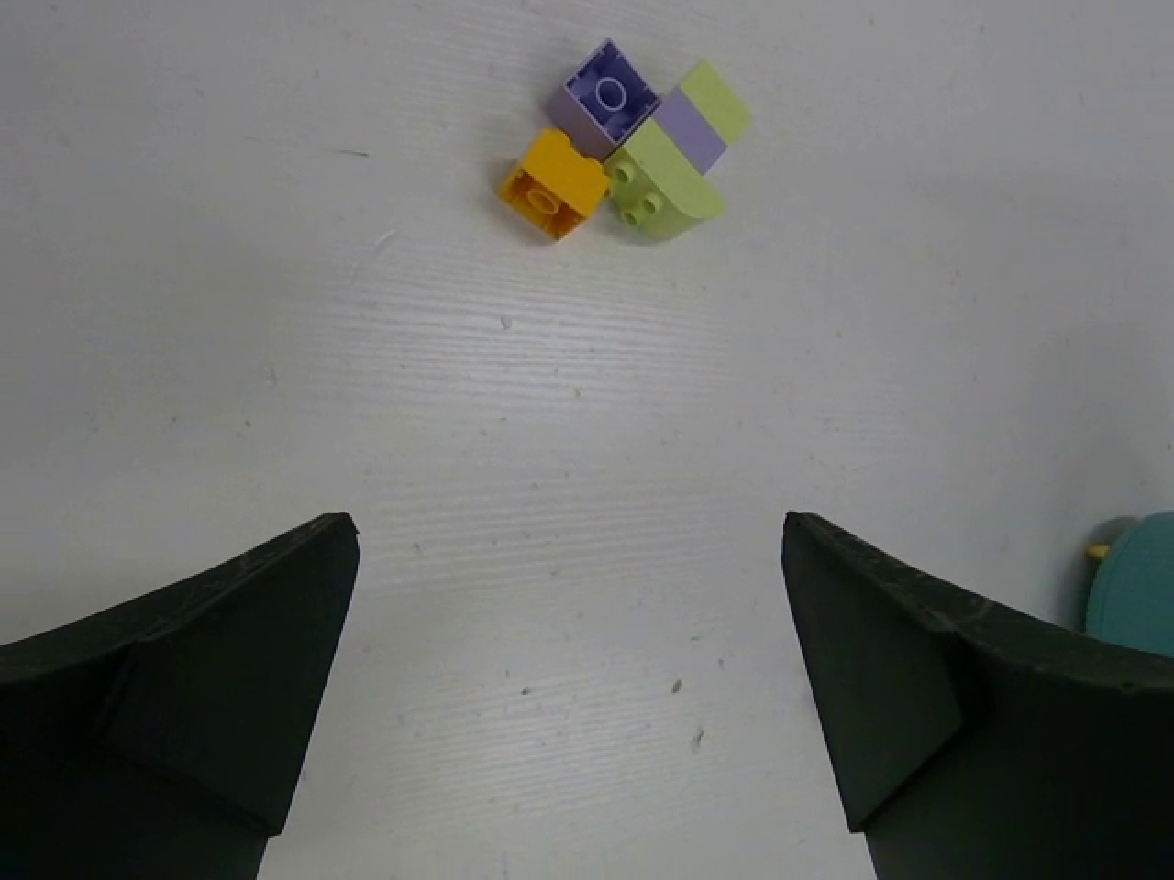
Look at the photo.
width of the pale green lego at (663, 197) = 0.043 m.
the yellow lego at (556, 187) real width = 0.032 m.
